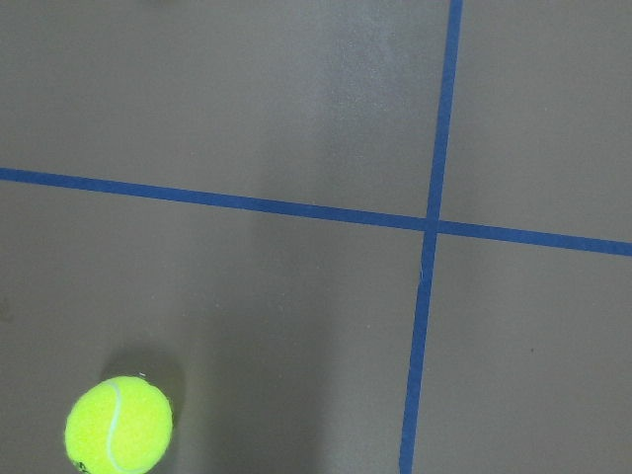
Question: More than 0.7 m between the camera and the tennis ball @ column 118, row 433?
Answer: Nope.

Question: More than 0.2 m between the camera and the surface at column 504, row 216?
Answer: Yep.

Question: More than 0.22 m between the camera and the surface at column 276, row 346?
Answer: Yep.

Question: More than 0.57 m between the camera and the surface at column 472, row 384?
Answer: Nope.

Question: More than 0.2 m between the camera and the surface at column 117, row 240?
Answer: Yep.

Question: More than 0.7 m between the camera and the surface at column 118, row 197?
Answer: Nope.

